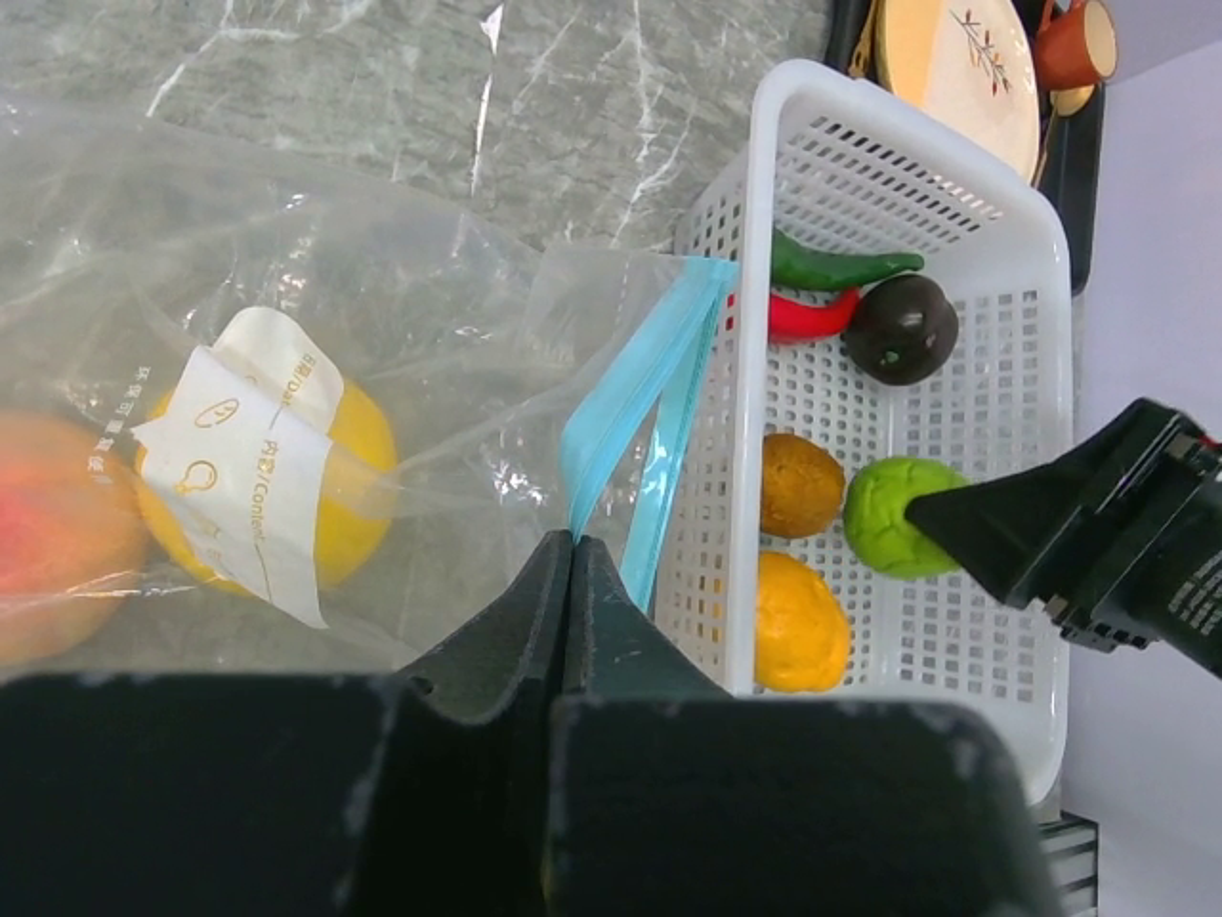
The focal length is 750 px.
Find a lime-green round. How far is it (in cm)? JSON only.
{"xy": [884, 539], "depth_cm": 39.6}
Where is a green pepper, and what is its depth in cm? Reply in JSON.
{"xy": [804, 268], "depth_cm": 42.5}
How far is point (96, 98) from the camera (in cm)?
26.7
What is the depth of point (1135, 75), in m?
0.72
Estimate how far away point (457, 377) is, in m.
0.34
